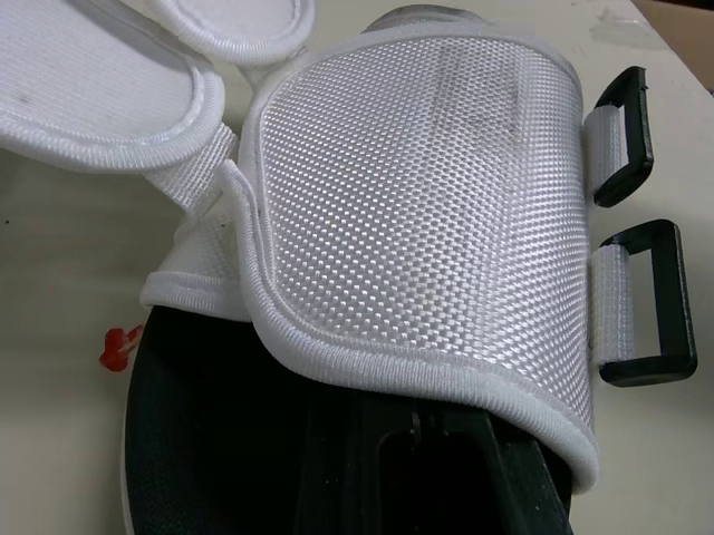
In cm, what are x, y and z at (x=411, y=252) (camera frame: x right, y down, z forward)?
(0.8, -0.3, 7.5)

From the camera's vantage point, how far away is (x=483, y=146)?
0.092 m

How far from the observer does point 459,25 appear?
0.369 feet

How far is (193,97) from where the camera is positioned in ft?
0.338

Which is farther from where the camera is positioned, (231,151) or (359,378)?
(231,151)

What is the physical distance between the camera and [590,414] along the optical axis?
0.261 feet

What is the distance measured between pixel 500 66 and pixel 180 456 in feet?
0.373

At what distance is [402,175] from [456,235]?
17 millimetres

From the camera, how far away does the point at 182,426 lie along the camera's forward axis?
0.305 ft

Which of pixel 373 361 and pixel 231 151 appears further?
pixel 231 151

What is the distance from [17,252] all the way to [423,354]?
0.131 metres

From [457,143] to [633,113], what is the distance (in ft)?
0.156

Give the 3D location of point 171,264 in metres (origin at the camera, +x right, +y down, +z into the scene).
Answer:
(-0.042, -0.001, 0.097)

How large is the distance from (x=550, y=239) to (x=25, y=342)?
0.130 meters

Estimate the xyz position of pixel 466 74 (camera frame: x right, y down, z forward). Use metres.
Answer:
(0.025, -0.046, 0.104)

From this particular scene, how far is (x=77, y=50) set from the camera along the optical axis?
8.9 centimetres

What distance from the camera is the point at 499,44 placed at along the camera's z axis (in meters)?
0.109

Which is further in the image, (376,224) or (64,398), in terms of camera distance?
(64,398)

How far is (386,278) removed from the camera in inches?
2.86

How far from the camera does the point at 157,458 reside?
0.293 ft

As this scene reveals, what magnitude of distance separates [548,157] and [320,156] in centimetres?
5.0
